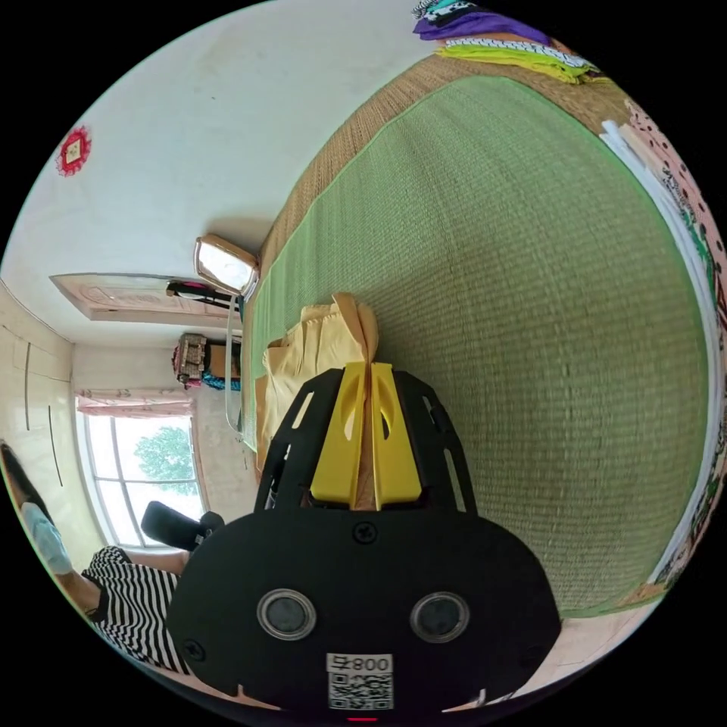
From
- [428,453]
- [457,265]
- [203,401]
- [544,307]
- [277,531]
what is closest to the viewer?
[277,531]

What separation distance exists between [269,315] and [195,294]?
95.4cm

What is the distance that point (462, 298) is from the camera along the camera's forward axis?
0.572ft

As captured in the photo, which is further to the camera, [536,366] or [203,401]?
[203,401]

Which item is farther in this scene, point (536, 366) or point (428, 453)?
point (536, 366)

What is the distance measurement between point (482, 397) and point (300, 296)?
43.6cm

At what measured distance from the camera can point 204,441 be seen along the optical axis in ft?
8.049

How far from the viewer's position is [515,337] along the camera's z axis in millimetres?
140

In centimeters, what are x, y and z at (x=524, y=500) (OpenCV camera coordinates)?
(12.5, 10.2, 12.0)

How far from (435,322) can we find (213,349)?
273.6 centimetres

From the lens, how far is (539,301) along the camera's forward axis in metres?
0.123

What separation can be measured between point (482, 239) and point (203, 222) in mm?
1077

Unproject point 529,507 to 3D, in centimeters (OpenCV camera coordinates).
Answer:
(12.9, 10.7, 11.5)

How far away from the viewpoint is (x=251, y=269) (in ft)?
2.920

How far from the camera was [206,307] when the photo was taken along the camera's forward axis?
1.599 meters

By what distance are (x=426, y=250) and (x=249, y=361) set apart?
953mm

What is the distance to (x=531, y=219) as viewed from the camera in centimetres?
11.8

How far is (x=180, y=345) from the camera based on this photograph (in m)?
1.822

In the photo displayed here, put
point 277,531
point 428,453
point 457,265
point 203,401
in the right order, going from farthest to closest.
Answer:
point 203,401 > point 457,265 > point 428,453 > point 277,531

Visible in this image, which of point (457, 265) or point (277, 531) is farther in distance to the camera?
point (457, 265)

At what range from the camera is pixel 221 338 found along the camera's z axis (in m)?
2.204

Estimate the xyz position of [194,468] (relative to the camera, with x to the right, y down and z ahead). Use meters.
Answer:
(-2.475, 1.415, 2.290)

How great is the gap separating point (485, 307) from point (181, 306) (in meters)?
2.274
